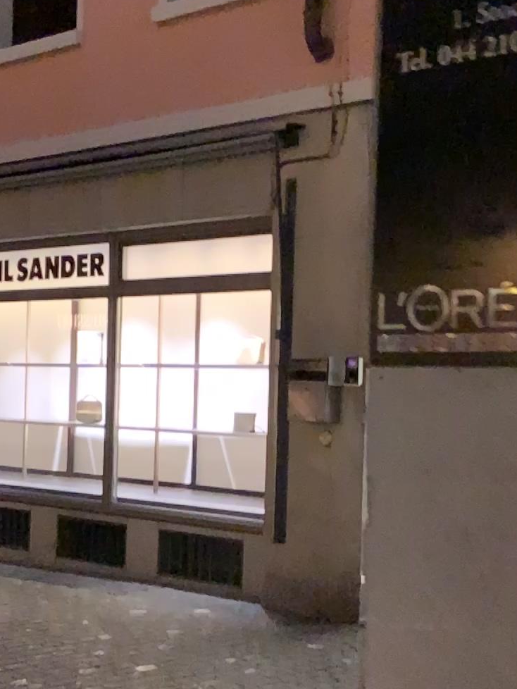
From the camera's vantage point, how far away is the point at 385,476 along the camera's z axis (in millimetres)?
1502

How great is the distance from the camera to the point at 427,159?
149 centimetres

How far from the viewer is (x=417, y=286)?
1.48 metres

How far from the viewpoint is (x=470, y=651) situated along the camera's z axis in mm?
1418

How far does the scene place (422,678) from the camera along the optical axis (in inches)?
57.3

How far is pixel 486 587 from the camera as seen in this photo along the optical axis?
141cm

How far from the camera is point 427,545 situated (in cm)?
146
